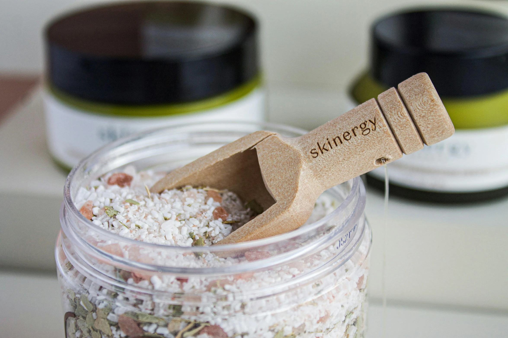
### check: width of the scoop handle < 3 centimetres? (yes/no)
yes

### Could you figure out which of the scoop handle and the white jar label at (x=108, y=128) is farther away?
the white jar label

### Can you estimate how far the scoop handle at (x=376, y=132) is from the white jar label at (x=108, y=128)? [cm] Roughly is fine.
roughly 14 centimetres

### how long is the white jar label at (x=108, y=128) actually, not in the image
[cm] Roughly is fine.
roughly 8 centimetres

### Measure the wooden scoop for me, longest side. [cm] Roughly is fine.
roughly 7 centimetres

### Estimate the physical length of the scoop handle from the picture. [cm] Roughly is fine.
roughly 3 centimetres

